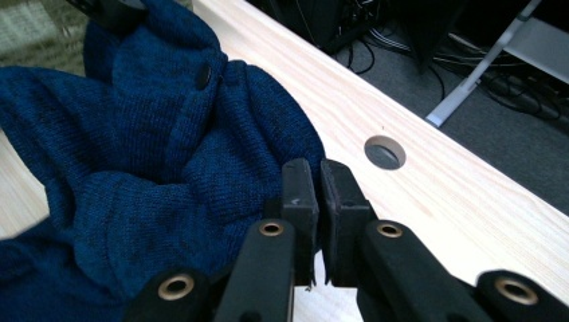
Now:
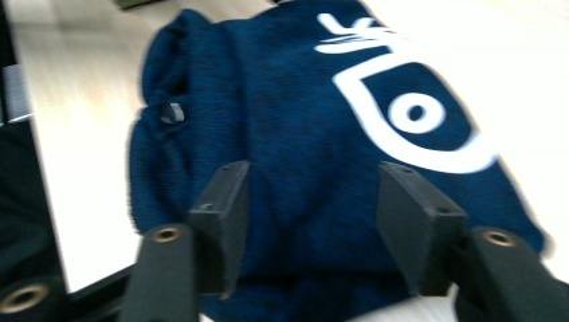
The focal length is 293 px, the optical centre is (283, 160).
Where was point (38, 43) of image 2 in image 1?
out of view
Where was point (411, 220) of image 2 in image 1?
on the gripper
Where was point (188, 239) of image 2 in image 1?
on the gripper
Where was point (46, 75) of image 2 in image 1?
out of view
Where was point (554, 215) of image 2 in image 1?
out of view
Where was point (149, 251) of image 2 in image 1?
on the gripper
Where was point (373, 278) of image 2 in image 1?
out of view
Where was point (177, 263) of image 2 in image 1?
on the gripper
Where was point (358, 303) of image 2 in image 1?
out of view
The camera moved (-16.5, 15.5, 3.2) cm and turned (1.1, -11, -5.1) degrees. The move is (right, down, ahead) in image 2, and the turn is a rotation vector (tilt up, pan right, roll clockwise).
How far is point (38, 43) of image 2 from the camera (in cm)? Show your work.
In image 1: out of view, so can't triangulate
Estimated depth ≈ 26.0 cm
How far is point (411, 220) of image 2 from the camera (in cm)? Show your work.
In image 1: it moves with the camera, so can't triangulate
Estimated depth ≈ 7.2 cm
